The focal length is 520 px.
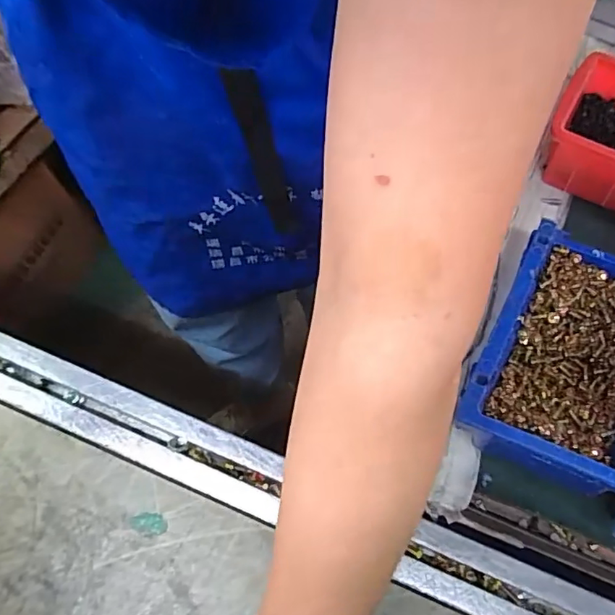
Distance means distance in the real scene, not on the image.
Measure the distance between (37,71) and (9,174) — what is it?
0.634 meters

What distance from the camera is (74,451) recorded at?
0.367 m

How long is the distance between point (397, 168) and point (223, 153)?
1.257 ft

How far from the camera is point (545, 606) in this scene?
28.4cm

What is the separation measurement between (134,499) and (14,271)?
0.969 metres

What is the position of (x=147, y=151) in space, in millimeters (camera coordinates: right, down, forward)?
(-139, -143, 539)

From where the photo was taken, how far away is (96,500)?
1.151 feet

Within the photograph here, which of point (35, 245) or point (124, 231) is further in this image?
point (35, 245)

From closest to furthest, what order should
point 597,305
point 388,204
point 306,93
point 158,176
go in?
point 388,204
point 597,305
point 306,93
point 158,176

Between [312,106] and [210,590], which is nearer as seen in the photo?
[210,590]

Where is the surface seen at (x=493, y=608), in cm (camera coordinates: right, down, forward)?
(11.2, 18.0, 28.3)

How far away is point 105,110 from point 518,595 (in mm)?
506

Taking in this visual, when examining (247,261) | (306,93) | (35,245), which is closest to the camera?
(306,93)

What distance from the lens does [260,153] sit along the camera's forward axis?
0.491 m

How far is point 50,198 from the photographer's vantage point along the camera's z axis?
3.963 feet

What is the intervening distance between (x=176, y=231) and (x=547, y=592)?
503 mm

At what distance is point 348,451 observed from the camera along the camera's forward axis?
0.586 ft

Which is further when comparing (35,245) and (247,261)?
(35,245)

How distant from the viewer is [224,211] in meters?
0.586

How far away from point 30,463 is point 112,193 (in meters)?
0.313

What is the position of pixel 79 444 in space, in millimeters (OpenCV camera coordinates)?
(-140, 91, 369)

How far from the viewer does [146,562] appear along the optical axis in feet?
1.079

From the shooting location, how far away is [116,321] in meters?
1.298
